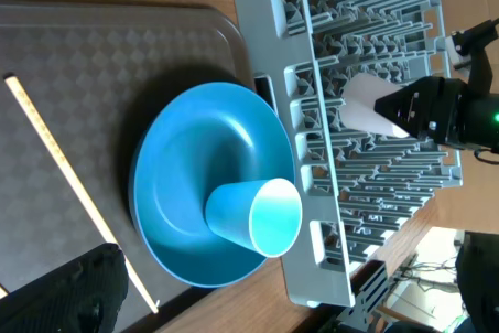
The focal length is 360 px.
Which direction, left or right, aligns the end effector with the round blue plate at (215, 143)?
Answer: Left.
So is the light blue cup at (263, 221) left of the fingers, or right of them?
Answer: Left.
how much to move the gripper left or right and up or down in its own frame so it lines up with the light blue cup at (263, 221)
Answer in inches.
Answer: 1.1 in left; 6.9 in down.
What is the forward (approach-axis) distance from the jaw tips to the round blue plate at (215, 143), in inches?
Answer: 11.3 in.
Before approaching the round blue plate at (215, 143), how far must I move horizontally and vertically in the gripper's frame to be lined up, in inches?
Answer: 3.3 in left; 4.5 in down.
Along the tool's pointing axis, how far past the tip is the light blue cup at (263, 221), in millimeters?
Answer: 230 mm.
